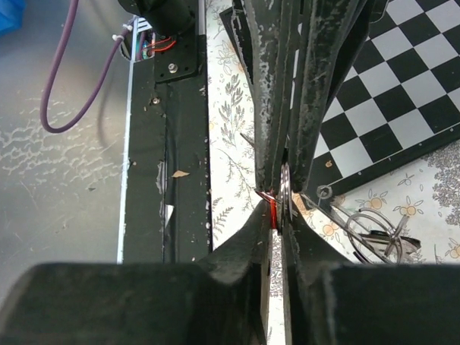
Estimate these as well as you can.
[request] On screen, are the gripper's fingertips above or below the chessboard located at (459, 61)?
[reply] below
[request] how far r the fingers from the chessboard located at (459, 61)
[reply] 32.6 centimetres
